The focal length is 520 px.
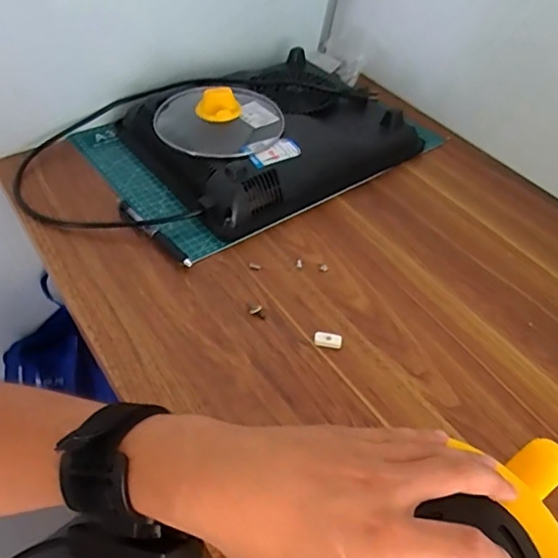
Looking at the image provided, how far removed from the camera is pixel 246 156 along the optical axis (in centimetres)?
60.5

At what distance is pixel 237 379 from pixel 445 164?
0.457 m

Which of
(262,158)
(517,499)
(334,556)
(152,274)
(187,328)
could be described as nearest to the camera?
(334,556)

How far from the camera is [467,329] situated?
0.533 m

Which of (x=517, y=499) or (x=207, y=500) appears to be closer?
(x=207, y=500)

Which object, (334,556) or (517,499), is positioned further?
(517,499)

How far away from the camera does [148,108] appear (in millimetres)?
663

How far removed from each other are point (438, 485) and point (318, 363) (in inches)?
9.04

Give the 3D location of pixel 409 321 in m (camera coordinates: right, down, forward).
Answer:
(0.134, 0.043, 0.532)

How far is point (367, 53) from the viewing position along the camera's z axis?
2.749ft

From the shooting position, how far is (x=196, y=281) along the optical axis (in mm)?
545

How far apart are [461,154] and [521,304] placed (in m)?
0.285

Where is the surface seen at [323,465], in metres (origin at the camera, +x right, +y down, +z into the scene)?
(0.022, 0.090, 0.250)

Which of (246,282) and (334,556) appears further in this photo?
(246,282)

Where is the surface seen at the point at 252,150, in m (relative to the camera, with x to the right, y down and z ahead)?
(-0.031, -0.152, 0.617)

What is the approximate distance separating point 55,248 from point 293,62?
1.536 feet

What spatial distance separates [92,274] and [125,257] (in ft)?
0.134

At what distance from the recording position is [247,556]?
229 mm

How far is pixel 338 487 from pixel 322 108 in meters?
0.582

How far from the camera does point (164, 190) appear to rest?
2.093ft

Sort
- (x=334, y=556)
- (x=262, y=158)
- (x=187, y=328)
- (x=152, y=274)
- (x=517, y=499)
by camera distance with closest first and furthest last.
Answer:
(x=334, y=556), (x=517, y=499), (x=187, y=328), (x=152, y=274), (x=262, y=158)

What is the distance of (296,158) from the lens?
0.626 m

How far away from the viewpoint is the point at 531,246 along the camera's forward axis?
642 mm
